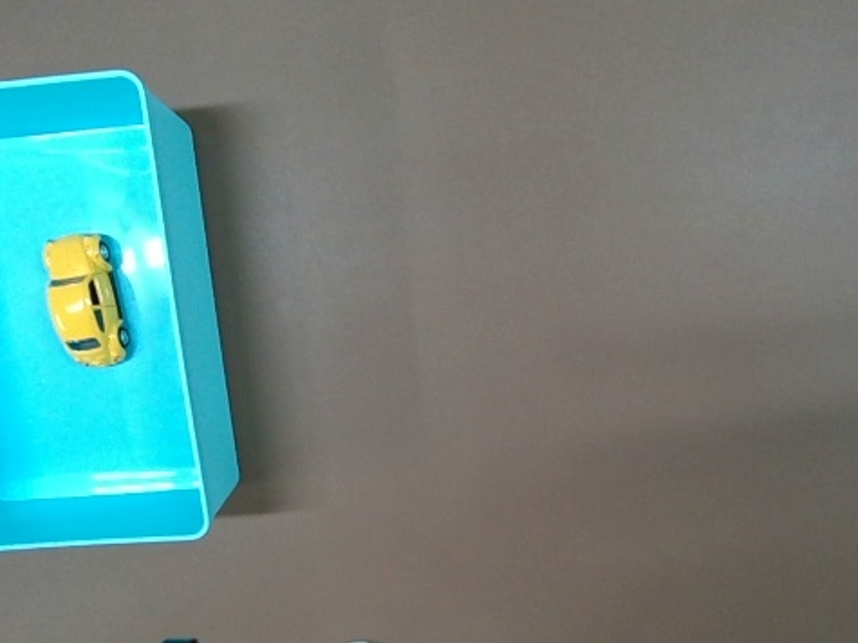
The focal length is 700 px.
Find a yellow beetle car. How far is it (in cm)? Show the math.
Position in the image: (78, 260)
Opposite edges: (70, 235), (98, 365)
Size in the image = √((98 − 70)² + (365 − 235)²) = 133 px
Physical size ≈ 10.4 cm
Distance = focal length × physical size / size in the image = 700 × 10.4 / 133 = 54.7 cm
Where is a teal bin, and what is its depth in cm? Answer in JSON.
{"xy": [9, 445], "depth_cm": 60.6}
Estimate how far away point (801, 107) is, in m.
0.534
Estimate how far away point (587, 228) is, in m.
0.557
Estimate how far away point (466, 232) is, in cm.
56.0
